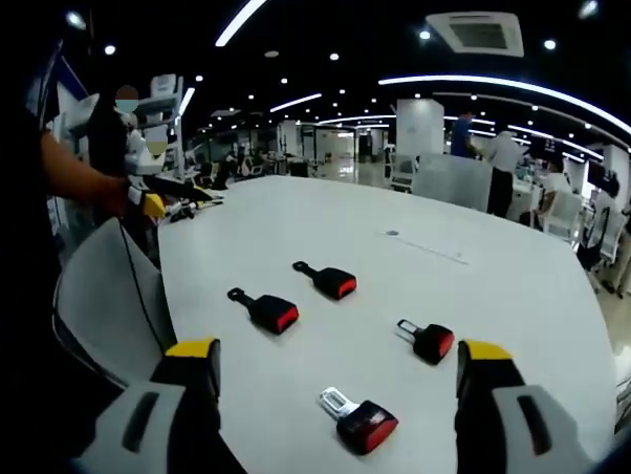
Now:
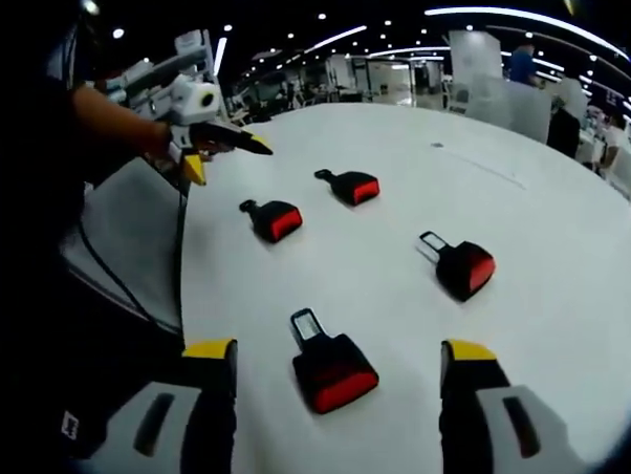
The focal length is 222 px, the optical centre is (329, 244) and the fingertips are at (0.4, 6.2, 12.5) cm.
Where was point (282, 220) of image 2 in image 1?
[285, 316]
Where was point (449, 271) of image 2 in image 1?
[422, 346]
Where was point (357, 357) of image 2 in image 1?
[382, 411]
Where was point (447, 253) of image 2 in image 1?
[419, 334]
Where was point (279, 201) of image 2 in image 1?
[273, 296]
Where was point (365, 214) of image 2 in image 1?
[347, 306]
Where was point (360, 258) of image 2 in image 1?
[354, 344]
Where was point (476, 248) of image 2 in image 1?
[440, 327]
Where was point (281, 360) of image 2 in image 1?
[324, 431]
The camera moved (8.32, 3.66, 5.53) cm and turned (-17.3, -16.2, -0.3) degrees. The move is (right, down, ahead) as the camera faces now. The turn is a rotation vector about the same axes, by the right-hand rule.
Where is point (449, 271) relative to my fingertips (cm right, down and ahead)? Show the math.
Same point in image 1: (422, 346)
Lens distortion: too large to triangulate
Estimated depth ≈ 17.7 cm
Right of the camera ≈ 10.7 cm
Down from the camera ≈ 2.4 cm
From the fingertips = (right, down, depth) − fingertips = (10.7, 2.4, 17.7) − (0.4, 6.2, 12.5) = (10.3, -3.8, 5.2) cm
Would the fingertips close on that exact spot? no
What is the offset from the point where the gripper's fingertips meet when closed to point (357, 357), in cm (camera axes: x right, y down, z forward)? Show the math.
Same point in image 1: (382, 411)
Lens distortion: too large to triangulate
Estimated depth ≈ 13.2 cm
Right of the camera ≈ 1.9 cm
Down from the camera ≈ 7.4 cm
From the fingertips = (right, down, depth) − fingertips = (1.9, 7.4, 13.2) − (0.4, 6.2, 12.5) = (1.5, 1.2, 0.7) cm
Would the fingertips close on that exact spot? maybe
